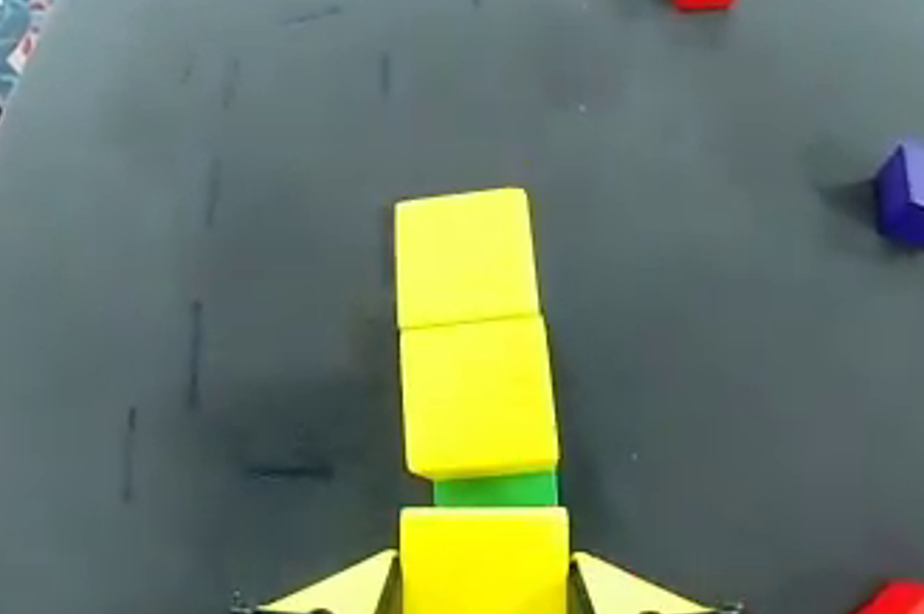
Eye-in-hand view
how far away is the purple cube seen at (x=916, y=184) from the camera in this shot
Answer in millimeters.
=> 184 millimeters or so.
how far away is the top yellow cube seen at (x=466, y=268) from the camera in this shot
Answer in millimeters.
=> 128 millimeters or so.
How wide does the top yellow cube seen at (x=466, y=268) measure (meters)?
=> Around 0.030 meters, I'd say.
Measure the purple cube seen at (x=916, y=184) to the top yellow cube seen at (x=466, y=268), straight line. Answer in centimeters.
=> Approximately 19.1 centimeters.
